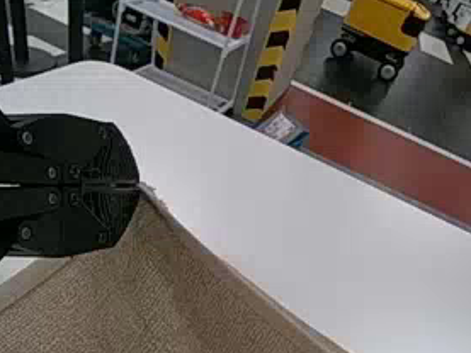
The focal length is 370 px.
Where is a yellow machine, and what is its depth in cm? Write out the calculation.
Position in the image: (385, 21)
Edge pixels: (346, 15), (412, 47)
Size in pixels = sqrt((412 - 346)^2 + (47 - 15)^2) = 73 px
True size ≈ 70.3 cm
Depth = focal length * true size / size in pixels = 370 * 70.3 / 73 = 356.3 cm
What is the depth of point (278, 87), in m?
2.33
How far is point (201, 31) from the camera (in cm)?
167.8
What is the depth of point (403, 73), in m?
4.29
